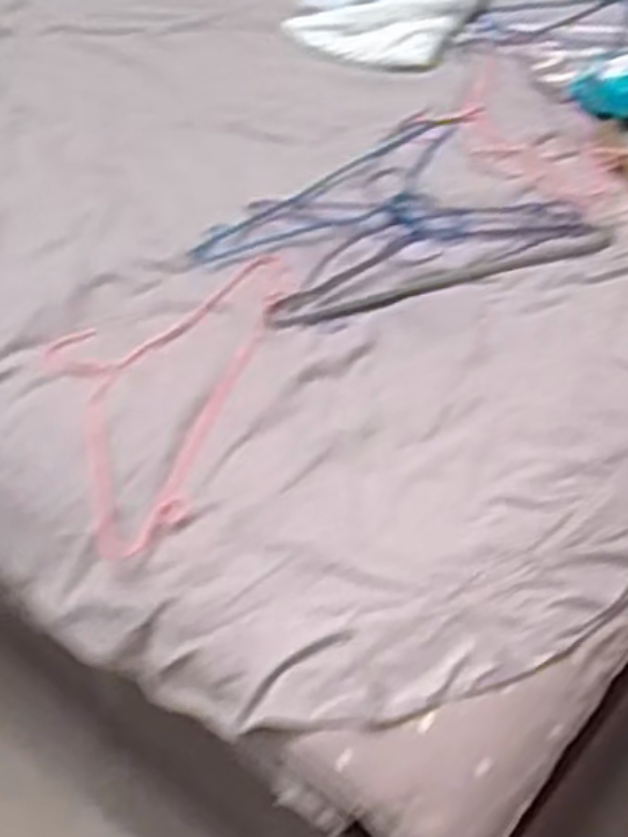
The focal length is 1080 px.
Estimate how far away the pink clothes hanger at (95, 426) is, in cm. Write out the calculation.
Endpoints: (48, 371), (292, 272)
True size ≈ 26.5 cm
Size in the image = sqrt((292 - 48)^2 + (371 - 272)^2) = 263 px
Depth = focal length * true size / size in the image = 1080 * 26.5 / 263 = 108.8 cm
